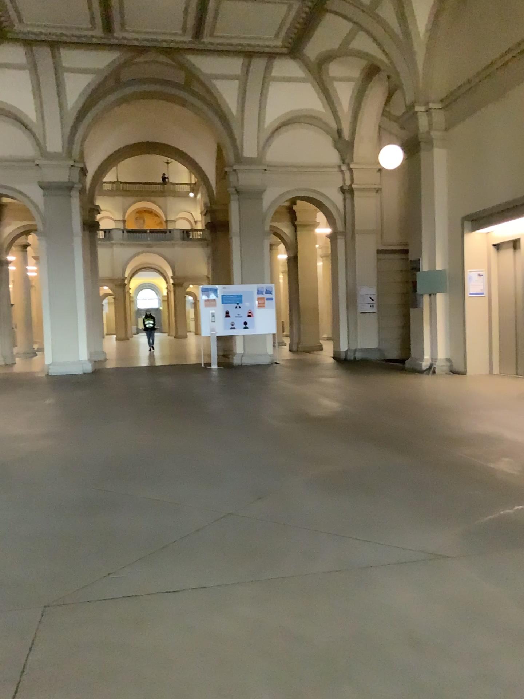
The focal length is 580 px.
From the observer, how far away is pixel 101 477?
385cm

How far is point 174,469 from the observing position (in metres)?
4.00

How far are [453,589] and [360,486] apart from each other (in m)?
1.38

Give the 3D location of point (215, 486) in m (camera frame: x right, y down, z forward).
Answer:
(-0.28, 0.89, 3.59)

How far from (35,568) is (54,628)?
558 millimetres

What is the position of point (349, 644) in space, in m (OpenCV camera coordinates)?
(0.28, 0.94, 1.81)

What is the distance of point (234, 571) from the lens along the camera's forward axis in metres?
2.37

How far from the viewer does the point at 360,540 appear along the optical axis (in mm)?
2650

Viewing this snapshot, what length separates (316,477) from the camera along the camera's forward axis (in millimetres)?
3723

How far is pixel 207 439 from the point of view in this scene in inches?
192

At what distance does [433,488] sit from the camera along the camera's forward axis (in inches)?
134

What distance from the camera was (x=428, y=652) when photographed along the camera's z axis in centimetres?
176

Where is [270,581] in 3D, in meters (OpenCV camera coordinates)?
(0.04, 0.93, 2.26)

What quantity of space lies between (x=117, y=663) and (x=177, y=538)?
100 centimetres

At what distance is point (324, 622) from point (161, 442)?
307 cm

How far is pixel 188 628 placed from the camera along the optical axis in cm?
193
